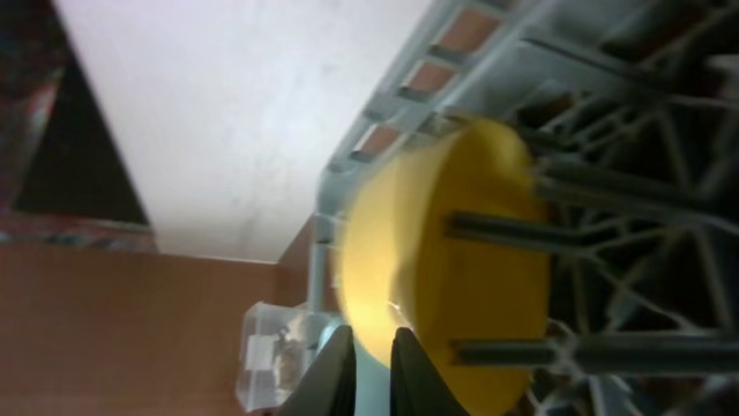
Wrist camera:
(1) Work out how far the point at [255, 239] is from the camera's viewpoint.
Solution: It's 1035 millimeters away.
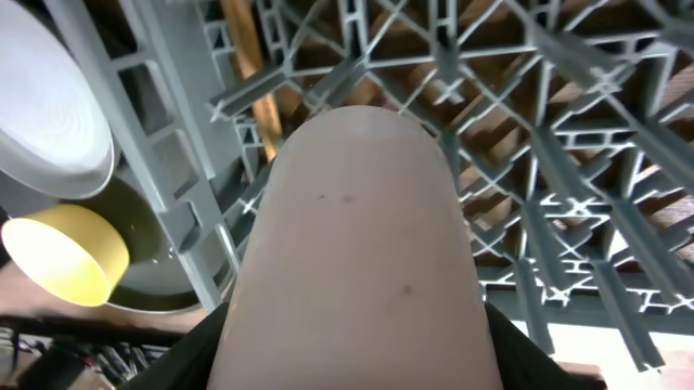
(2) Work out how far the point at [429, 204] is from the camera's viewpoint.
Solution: It's 78 millimeters away.
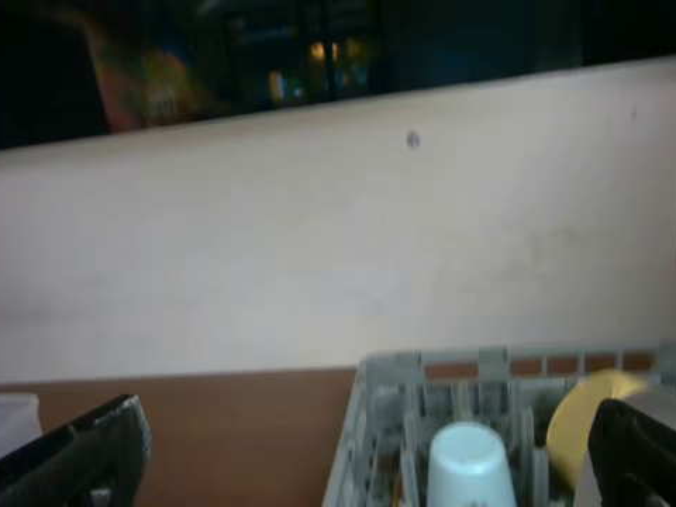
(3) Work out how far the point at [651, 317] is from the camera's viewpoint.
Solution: It's 632 millimeters away.
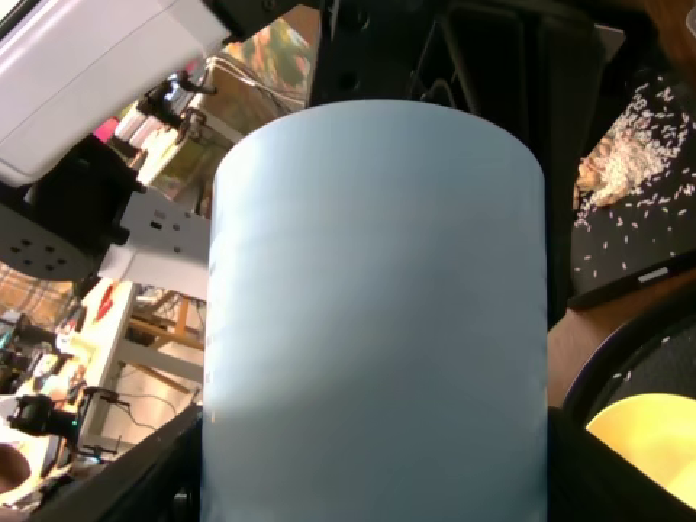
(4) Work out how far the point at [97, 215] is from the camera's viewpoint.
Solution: It's 323 millimeters away.
